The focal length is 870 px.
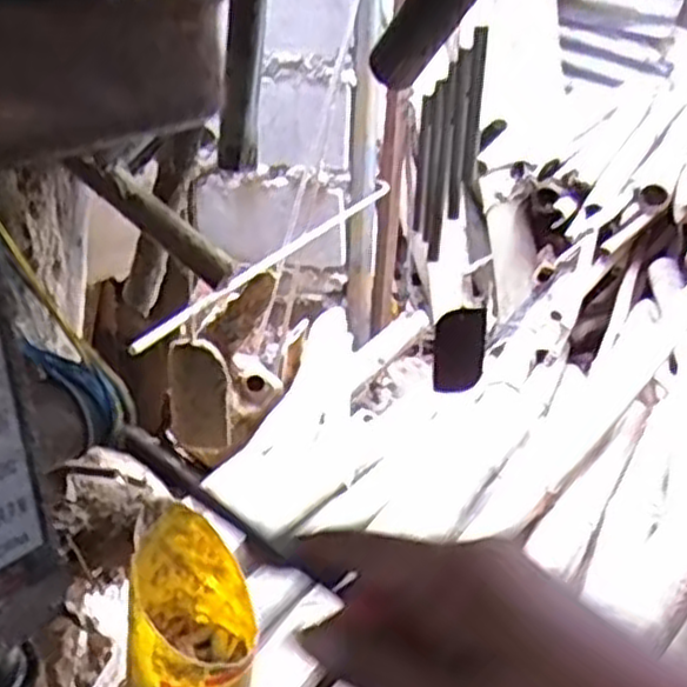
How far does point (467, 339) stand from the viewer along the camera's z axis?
0.65 metres

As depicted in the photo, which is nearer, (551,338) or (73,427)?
(73,427)

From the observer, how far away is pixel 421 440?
1509 millimetres

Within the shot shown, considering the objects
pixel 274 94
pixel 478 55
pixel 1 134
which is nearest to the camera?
pixel 1 134

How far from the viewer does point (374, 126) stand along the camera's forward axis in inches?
79.19

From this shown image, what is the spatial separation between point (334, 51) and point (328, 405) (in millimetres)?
809

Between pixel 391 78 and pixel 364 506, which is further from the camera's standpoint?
pixel 364 506

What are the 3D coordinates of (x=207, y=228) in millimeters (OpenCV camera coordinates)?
(-342, -287, 2190)

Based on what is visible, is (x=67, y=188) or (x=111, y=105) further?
(x=67, y=188)

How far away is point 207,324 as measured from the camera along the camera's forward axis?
4.344ft

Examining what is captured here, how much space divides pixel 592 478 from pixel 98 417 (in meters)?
0.98

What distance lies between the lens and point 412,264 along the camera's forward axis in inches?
89.56

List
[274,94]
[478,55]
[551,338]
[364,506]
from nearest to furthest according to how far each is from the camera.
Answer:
[478,55]
[364,506]
[551,338]
[274,94]

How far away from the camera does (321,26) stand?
1.90 m

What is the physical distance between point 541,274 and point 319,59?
0.71 m

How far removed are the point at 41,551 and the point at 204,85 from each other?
11.3cm

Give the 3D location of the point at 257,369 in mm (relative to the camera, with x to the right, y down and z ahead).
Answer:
(-135, 42, 1350)

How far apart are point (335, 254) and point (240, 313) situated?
0.78 m

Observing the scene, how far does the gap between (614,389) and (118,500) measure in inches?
53.00

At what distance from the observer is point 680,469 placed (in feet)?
3.45

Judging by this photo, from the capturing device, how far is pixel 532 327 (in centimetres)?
186.2

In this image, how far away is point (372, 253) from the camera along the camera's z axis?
84.31 inches

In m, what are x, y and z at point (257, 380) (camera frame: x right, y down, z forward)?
(-0.135, 0.058, 1.346)
